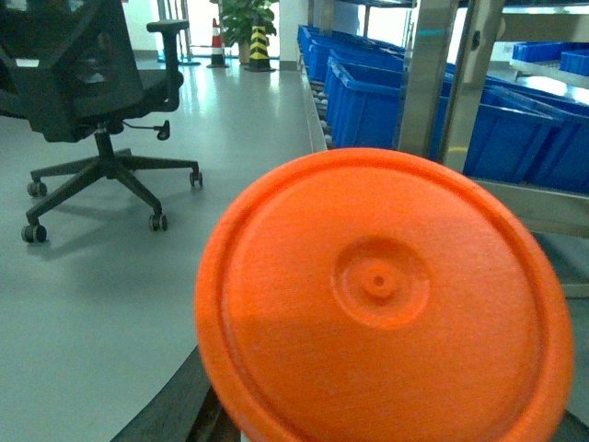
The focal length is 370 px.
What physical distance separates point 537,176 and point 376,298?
98.8 cm

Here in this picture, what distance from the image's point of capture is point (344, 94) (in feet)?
2.643

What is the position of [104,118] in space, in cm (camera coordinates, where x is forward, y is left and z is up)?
(111.0, 59.4, 33.5)

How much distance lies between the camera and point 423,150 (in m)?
0.716

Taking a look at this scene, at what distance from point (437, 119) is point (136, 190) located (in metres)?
0.978

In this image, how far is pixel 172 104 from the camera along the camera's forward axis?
4.171 feet

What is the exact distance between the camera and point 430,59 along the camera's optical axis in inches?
24.84

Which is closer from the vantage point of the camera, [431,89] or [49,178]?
[431,89]

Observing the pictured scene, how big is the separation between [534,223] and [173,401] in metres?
0.999

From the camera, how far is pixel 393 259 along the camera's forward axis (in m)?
0.072

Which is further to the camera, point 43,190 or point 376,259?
point 43,190

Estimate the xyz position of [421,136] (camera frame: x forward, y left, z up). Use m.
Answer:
(0.702, -0.227, 0.177)

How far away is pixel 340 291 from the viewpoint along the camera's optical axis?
7.2 cm

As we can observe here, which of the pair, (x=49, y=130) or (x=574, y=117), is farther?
(x=49, y=130)

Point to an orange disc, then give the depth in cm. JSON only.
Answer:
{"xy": [382, 298], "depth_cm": 7.1}

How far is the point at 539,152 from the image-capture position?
0.867m

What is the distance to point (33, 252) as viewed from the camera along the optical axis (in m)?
1.118

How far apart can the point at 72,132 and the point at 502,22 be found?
1.083m
